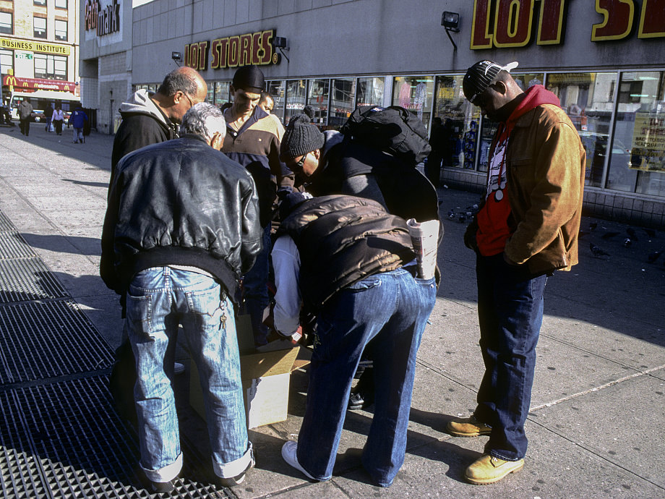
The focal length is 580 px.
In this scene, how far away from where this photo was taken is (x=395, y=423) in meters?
2.68

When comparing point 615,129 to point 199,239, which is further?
point 615,129

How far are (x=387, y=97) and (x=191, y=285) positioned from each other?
14351 mm

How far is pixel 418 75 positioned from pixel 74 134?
16.9 meters

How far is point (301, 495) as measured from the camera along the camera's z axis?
267 cm

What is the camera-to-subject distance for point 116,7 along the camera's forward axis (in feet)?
110

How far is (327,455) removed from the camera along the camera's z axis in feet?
8.84

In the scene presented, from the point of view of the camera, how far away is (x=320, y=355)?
2.60 m

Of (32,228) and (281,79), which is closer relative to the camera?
(32,228)

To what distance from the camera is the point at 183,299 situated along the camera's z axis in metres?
2.41

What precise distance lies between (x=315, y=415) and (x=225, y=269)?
0.78 metres

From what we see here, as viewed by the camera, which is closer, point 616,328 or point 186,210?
point 186,210

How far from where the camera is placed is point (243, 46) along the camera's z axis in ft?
70.8

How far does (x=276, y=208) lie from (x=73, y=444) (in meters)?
1.89

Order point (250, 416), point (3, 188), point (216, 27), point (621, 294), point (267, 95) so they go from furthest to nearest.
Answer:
1. point (216, 27)
2. point (3, 188)
3. point (621, 294)
4. point (267, 95)
5. point (250, 416)

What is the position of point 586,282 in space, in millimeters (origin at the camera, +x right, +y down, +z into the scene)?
(2958, 383, 6743)

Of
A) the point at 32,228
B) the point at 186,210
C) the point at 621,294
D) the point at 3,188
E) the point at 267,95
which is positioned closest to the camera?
the point at 186,210

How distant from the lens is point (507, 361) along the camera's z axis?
2847mm

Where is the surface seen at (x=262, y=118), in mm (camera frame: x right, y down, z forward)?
(-493, -918, 4065)

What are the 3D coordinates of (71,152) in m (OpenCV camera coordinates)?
(-8.92, -3.30, 19.92)

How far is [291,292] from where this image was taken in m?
2.60

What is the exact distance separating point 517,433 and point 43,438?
243cm

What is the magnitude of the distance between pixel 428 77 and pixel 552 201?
13.0 meters
